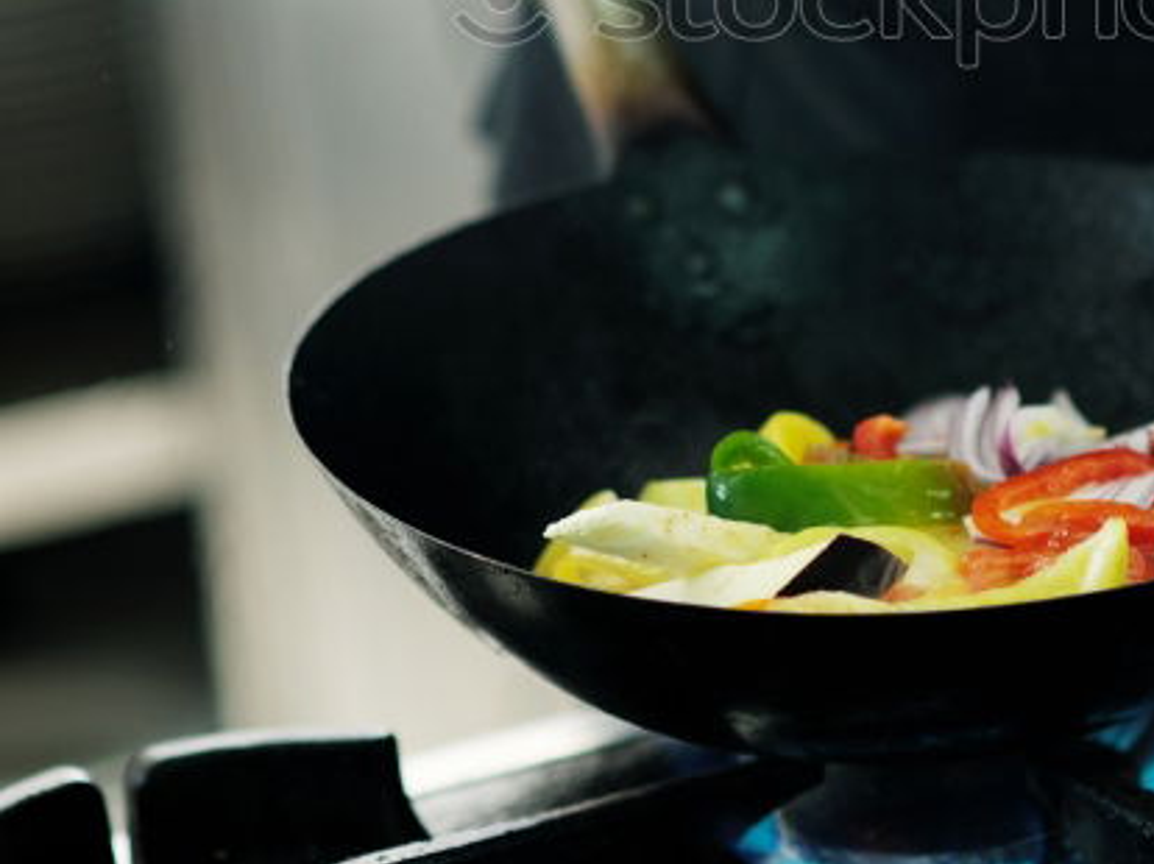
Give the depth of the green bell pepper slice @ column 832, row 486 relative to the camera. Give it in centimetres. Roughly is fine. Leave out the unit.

109

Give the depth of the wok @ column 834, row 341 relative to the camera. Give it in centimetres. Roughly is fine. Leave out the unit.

124

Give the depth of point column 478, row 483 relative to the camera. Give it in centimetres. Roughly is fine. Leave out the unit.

117

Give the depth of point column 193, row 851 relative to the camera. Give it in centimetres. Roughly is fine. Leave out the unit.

107

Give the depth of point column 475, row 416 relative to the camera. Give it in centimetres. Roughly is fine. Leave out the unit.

118

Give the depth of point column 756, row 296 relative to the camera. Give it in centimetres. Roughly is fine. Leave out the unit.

123

